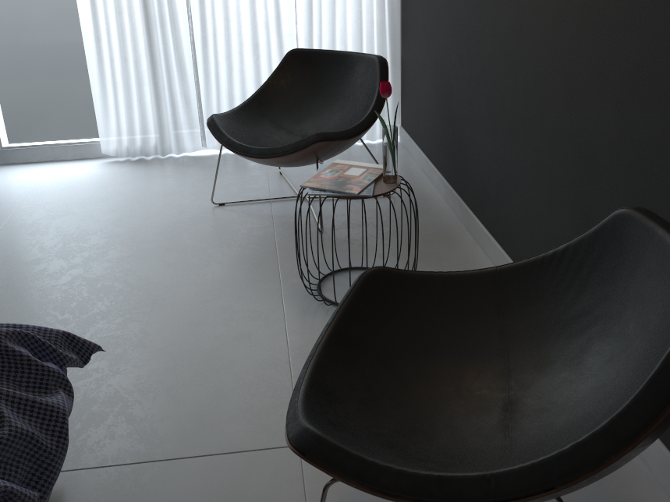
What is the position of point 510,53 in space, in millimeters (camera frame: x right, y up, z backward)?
(619, 696, -2393)

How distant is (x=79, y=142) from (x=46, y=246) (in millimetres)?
1302

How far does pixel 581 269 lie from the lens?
5.28 feet

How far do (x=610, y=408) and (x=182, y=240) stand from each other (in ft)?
7.06

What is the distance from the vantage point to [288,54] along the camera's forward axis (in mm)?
3539

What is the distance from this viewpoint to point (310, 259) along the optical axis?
113 inches

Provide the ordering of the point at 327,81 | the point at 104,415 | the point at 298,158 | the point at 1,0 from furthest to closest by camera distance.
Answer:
1. the point at 1,0
2. the point at 327,81
3. the point at 298,158
4. the point at 104,415

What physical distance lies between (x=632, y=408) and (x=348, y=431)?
1.82 ft

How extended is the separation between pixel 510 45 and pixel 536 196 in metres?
0.55

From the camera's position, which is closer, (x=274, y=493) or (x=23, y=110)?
(x=274, y=493)

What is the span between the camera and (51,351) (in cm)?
141

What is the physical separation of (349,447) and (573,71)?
1.30 metres

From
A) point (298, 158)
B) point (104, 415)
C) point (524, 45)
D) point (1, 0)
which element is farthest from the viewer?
point (1, 0)

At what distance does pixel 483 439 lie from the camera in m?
1.45

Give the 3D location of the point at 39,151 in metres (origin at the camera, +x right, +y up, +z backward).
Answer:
(-1.80, 0.61, -4.14)

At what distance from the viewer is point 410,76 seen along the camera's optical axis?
392cm

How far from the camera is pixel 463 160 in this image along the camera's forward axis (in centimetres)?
306

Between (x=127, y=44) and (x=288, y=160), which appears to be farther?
(x=127, y=44)

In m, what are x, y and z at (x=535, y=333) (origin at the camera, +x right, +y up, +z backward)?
(0.47, -0.19, -1.64)

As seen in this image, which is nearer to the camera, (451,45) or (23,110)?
(451,45)

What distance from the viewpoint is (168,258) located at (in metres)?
2.92

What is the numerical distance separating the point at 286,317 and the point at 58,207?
1662 millimetres

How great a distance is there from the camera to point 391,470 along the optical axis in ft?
3.85
